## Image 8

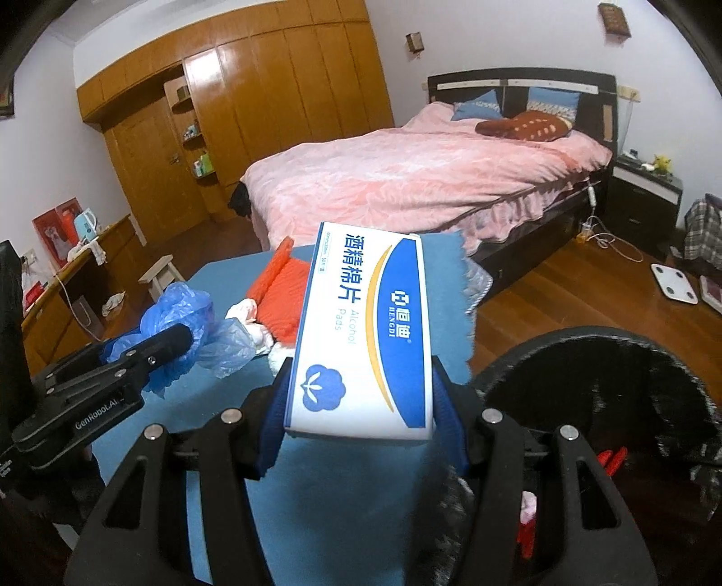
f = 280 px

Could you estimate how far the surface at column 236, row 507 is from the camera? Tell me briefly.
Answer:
Looks like 41mm.
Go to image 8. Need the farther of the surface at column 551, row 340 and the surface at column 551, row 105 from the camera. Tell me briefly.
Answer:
the surface at column 551, row 105
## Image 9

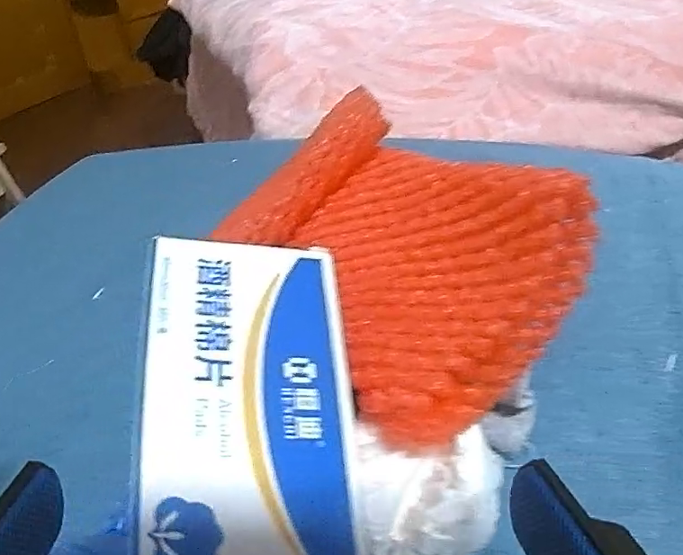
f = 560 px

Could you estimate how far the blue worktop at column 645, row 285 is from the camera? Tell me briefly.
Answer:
Close to 248mm.
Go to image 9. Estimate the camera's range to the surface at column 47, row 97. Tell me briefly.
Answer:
Maybe 3054mm.
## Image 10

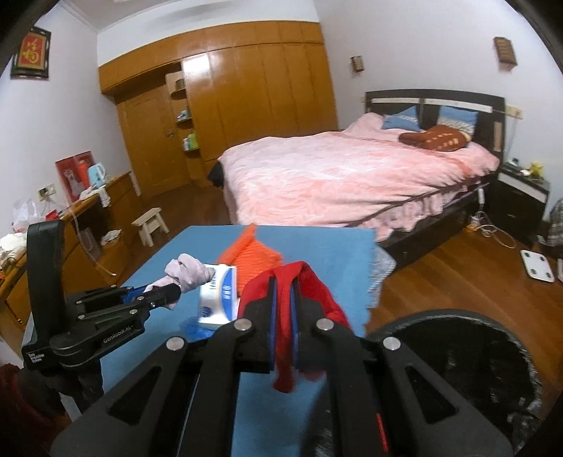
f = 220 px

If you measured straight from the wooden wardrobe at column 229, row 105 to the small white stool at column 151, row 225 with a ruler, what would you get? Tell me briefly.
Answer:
Just about 2011mm.
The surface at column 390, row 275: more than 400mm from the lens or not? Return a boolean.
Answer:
True
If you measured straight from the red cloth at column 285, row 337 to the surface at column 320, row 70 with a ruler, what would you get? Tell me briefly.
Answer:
Straight line: 3809mm.
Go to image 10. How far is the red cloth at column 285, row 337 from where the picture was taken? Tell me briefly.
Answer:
Approximately 102mm.
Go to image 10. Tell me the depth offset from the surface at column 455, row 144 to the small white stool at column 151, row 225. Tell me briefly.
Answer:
About 671mm further away.
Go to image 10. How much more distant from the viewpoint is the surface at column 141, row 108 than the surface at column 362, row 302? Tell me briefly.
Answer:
Estimated 2245mm.
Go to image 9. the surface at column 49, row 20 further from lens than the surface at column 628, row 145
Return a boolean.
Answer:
True
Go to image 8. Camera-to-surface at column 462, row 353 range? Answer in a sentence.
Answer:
It's about 281mm away.
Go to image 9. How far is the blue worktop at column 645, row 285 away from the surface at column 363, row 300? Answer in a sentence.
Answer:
They're about 161mm apart.
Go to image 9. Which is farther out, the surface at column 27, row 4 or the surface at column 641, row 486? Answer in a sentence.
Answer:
The surface at column 27, row 4 sits farther back.
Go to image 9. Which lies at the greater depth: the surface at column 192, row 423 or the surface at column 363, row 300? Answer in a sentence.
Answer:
The surface at column 363, row 300 is the more distant one.
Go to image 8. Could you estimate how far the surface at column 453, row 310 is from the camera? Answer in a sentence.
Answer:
The depth is 327mm.
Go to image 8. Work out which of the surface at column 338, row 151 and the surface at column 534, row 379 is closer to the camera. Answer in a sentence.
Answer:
The surface at column 534, row 379 is closer to the camera.
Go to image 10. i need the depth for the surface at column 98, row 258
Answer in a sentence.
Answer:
Its depth is about 1113mm.
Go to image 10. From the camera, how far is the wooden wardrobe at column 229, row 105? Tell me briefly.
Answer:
Estimated at 2648mm.
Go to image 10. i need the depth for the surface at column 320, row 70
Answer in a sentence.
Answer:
I'd estimate 2756mm.
